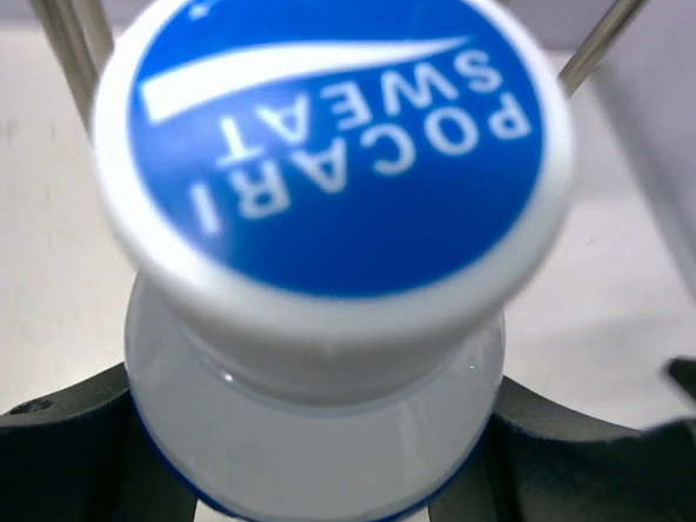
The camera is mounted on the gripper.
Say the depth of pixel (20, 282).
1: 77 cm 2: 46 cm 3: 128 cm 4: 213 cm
2: 46 cm
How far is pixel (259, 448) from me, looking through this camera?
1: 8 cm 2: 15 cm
1: 8 cm
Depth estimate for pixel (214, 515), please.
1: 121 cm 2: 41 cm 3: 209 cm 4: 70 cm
2: 41 cm
